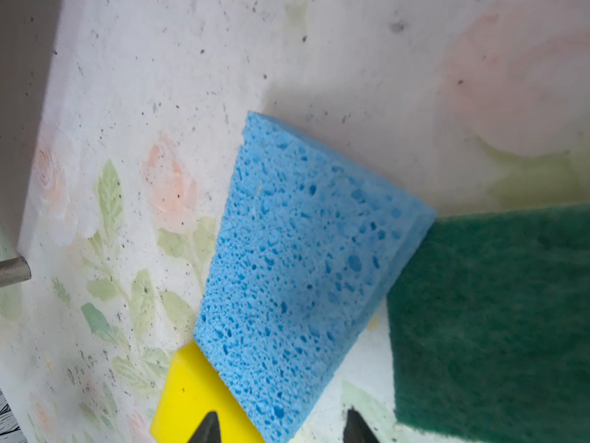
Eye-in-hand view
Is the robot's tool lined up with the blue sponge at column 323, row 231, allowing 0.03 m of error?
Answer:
no
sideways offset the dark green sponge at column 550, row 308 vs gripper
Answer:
From here, 72 mm right.
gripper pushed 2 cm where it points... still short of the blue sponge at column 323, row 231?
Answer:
yes
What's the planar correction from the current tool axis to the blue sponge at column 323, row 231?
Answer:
It's 13 mm right and 50 mm up.
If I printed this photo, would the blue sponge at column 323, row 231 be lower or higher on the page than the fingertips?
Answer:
In the photo, the blue sponge at column 323, row 231 appears higher than the fingertips.
